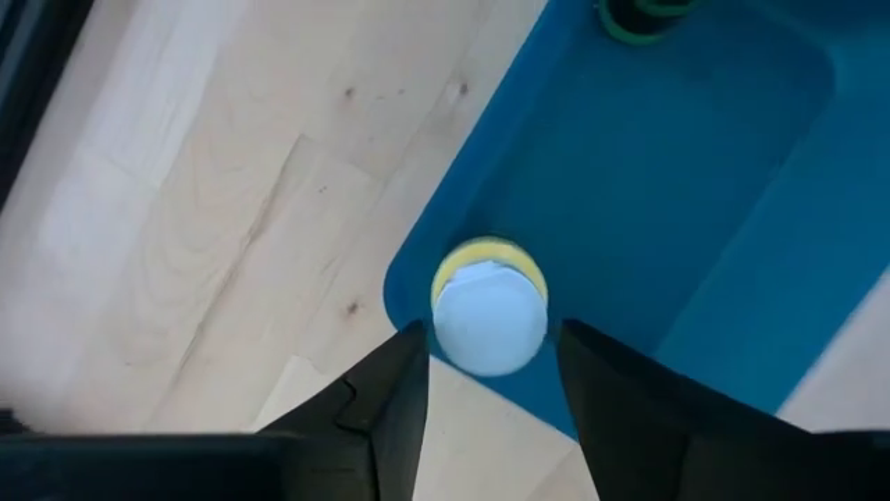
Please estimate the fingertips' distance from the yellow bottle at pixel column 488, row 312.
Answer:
Around 1.4 centimeters
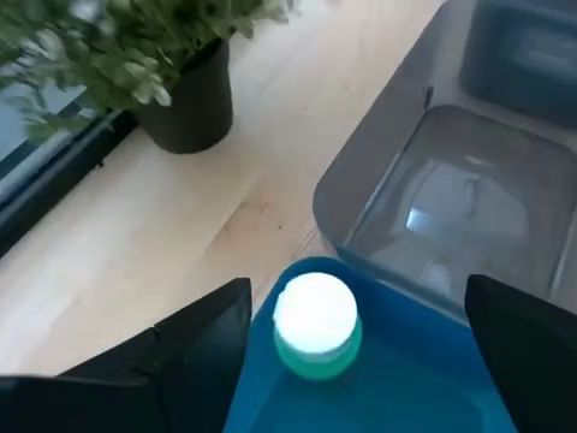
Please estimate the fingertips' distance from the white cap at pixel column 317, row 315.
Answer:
Around 2.1 centimeters
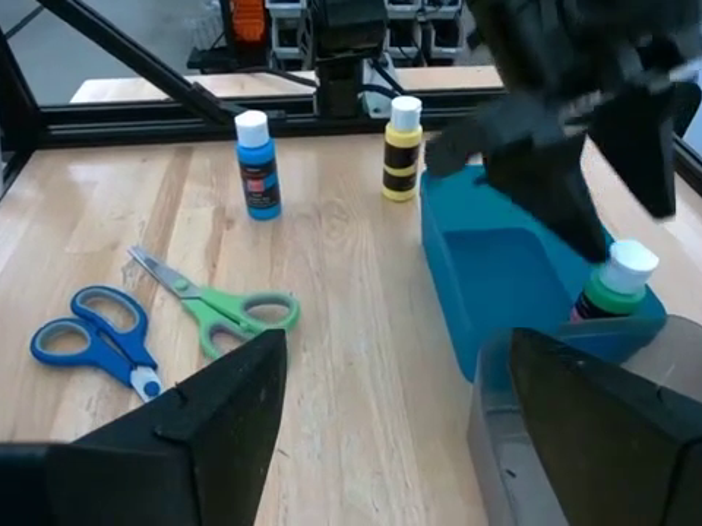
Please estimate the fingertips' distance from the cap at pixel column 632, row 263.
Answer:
Around 22.9 centimeters
